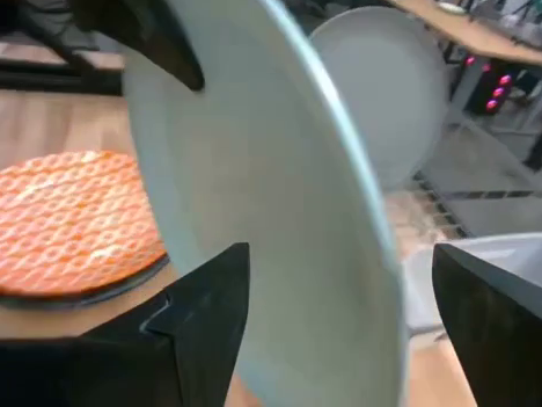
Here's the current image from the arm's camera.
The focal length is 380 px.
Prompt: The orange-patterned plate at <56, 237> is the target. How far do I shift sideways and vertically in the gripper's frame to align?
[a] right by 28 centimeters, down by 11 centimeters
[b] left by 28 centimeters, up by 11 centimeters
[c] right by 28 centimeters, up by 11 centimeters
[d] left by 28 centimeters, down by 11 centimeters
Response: [d] left by 28 centimeters, down by 11 centimeters

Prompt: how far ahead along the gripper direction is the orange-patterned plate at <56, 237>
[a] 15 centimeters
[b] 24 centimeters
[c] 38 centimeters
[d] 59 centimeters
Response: [b] 24 centimeters

